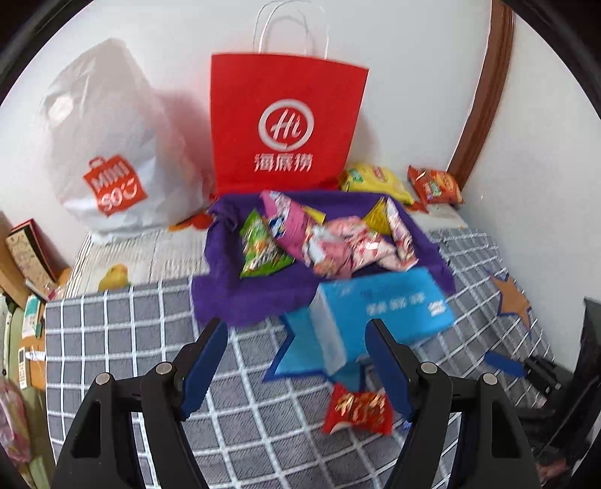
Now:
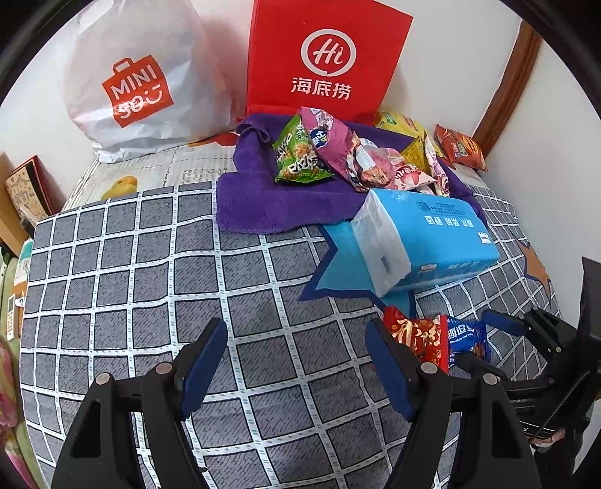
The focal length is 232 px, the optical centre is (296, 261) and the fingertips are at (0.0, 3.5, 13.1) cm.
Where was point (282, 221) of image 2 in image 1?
[246, 319]
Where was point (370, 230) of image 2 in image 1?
[320, 320]
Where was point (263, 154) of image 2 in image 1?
[230, 246]
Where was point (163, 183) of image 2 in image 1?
[149, 274]
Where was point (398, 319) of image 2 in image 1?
[343, 394]
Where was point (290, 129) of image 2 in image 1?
[251, 222]
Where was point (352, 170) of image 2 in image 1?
[307, 260]
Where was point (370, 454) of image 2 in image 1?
out of view
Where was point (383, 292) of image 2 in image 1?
[333, 371]
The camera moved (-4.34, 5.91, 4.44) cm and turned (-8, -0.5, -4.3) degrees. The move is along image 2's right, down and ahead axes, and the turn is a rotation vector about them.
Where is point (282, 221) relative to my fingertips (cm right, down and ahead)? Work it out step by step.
In image 1: (246, 319)
Lens distortion: small
Without the rotation = (246, 319) rotated by (8, 0.5, 4.3) degrees = (246, 282)
Parallax in y = 282 - 221 = 61 px
Pixels from centre = 282 - 261 = 21 px
Depth = (focal length * move down - pixels from centre * move ahead) / parallax = (232 * 5.91 - 21 * 4.44) / 61 = (1371.12 - 93.24) / 61 = 1277.88 / 61 = 20.9 cm
Right of the camera = (x - centre x) * depth / focal length = (282 - 296) * 20.9 / 232 = -1.3 cm
Down from the camera = (y - centre y) * depth / focal length = (221 - 261) * 20.9 / 232 = -3.6 cm
From the fingertips = (right, down, depth) - fingertips = (-1.3, -3.6, 20.9) - (0.0, 3.5, 13.1) = (-1.3, -7.1, 7.8) cm
Would the fingertips close on that exact spot? no
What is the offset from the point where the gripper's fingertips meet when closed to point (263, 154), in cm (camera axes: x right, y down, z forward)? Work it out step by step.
In image 1: (230, 246)
Lens distortion: too large to triangulate
Estimated depth ≈ 24.7 cm
Right of the camera ≈ -3.9 cm
Down from the camera ≈ -12.5 cm
From the fingertips = (right, down, depth) - fingertips = (-3.9, -12.5, 24.7) - (0.0, 3.5, 13.1) = (-3.9, -16.0, 11.6) cm
Would the fingertips close on that exact spot? no
